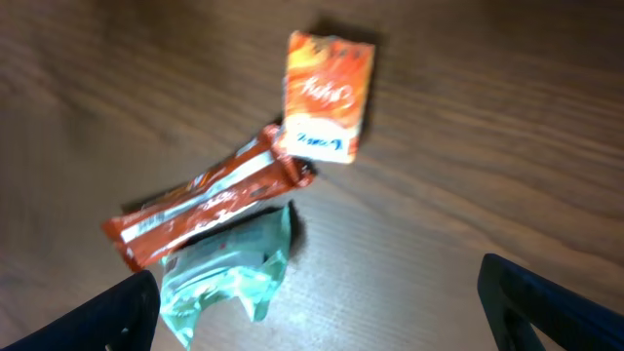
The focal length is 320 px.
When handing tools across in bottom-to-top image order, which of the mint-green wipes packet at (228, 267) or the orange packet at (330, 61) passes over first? the mint-green wipes packet
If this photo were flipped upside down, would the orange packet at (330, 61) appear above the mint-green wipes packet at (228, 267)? no
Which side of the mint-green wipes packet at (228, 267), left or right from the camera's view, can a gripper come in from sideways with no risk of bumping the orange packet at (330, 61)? left
